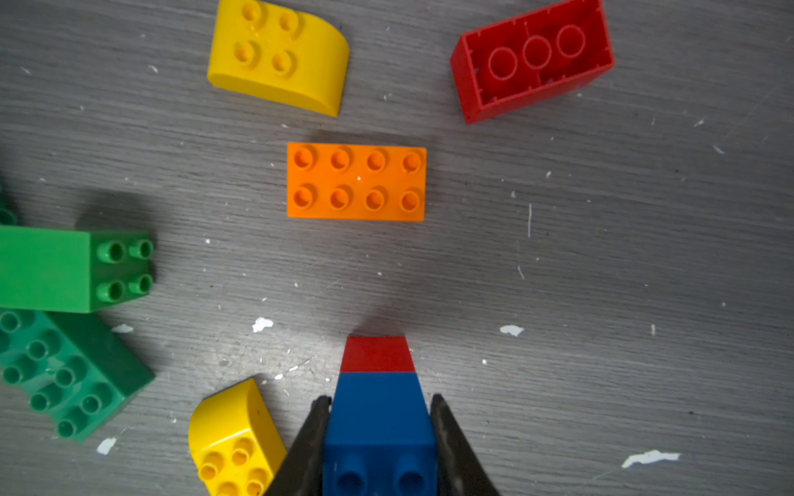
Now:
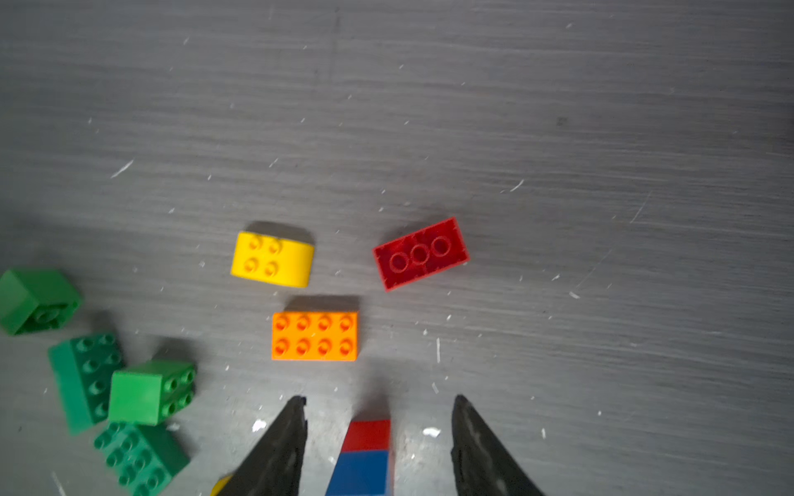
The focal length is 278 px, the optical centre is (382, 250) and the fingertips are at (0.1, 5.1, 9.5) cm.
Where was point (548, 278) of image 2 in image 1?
[690, 124]
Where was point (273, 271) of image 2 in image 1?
[287, 67]
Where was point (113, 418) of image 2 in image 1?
[6, 303]
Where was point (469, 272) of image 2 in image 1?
[583, 108]
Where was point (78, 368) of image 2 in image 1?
out of view
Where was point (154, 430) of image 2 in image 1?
[88, 329]
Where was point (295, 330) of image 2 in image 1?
[328, 170]
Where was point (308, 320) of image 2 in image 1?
[349, 154]
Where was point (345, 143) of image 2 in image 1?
out of view
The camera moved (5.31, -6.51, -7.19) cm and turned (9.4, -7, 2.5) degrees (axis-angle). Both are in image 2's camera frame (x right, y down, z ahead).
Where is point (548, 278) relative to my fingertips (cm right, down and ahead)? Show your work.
Same point in image 1: (690, 124)
Lens distortion: small
With the camera's turn undone = (690, 124) rotated by (-9.4, 7, -2.5) degrees = (746, 146)
Parallax in x = 746 - 548 = 198 px
Pixels from centre = 746 - 382 = 364 px
Depth = (focal length · move right - pixels from centre · move ahead) / parallax = (278 · 5.31 - 364 · (-7.19)) / 198 = (1476.18 - (-2617.16)) / 198 = 4093.34 / 198 = 20.7 cm
Right of the camera = (x - centre x) · depth / focal length = (548 - 382) · 20.7 / 278 = 12.4 cm
Down from the camera = (y - centre y) · depth / focal length = (278 - 250) · 20.7 / 278 = 2.1 cm
From the fingertips = (right, down, depth) - fingertips = (12.4, 2.1, 20.7) - (0.1, 5.1, 9.5) = (12.3, -3.0, 11.2) cm
Is that point where the fingertips would close? no
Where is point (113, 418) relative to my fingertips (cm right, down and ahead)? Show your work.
Same point in image 1: (6, 303)
Lens distortion: small, but non-square pixels can throw off triangulation
Depth ≈ 19.4 cm
Right of the camera ≈ -18.9 cm
Down from the camera ≈ 11.0 cm
From the fingertips = (right, down, depth) - fingertips = (-18.9, 11.0, 19.4) - (0.1, 5.1, 9.5) = (-19.0, 5.9, 9.9) cm
Is that point where the fingertips would close? no
